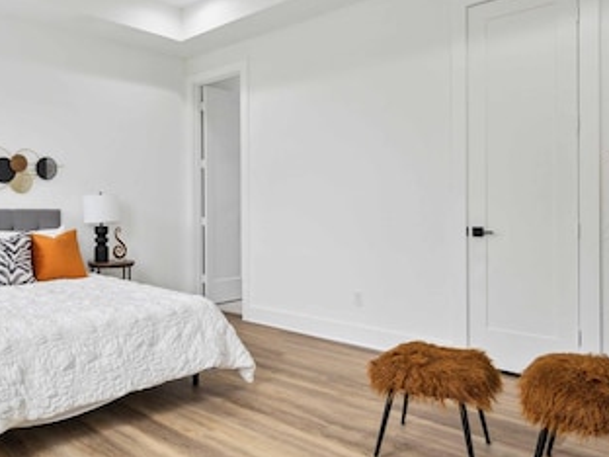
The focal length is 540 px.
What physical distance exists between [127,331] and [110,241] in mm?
2477

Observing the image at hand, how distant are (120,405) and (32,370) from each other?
0.80 m

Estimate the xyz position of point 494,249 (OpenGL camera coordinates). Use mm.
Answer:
(1153, -127, -3843)

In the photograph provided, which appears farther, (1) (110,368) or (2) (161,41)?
(2) (161,41)

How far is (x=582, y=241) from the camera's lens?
11.6ft

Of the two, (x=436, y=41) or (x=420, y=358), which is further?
(x=436, y=41)

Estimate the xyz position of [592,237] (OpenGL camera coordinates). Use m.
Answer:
(1.55, -0.04, -3.51)

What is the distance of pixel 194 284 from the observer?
5.58 metres

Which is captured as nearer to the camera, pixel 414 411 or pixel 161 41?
pixel 414 411

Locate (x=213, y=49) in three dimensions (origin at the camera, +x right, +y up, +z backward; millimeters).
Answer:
(-926, 1780, -5264)

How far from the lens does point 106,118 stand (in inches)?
186

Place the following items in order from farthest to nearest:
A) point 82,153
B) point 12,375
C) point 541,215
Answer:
point 82,153 → point 541,215 → point 12,375

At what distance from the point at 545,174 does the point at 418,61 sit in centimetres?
115

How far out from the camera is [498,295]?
3.84m

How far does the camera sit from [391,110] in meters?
4.23

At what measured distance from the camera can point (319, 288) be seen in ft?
15.3

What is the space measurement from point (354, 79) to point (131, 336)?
280 cm

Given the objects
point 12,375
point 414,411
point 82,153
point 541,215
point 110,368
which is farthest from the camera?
point 82,153

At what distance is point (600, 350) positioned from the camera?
3516 mm

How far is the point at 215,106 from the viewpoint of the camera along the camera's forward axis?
5.75m

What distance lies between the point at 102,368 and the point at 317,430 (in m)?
1.08

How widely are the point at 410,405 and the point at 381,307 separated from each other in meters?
1.18

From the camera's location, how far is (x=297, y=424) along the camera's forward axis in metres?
2.75
